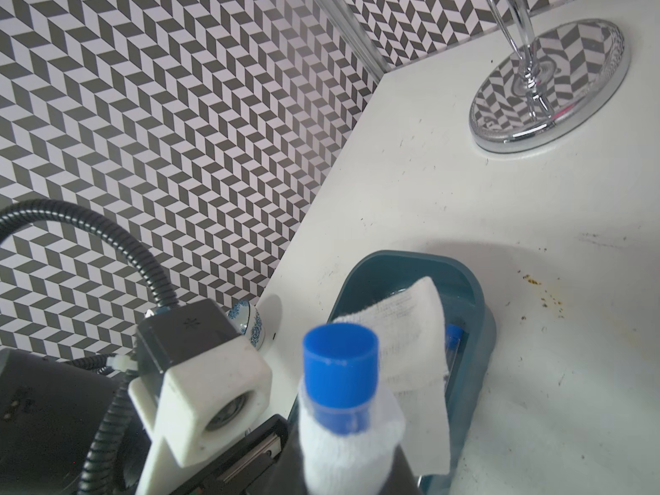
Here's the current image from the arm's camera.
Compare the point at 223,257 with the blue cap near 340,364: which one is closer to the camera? the blue cap near 340,364
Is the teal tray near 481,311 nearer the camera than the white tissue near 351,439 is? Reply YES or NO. NO
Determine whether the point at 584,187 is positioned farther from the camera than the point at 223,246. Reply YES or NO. NO
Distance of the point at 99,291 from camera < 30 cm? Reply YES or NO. NO
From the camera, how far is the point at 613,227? roughly 23.2 cm
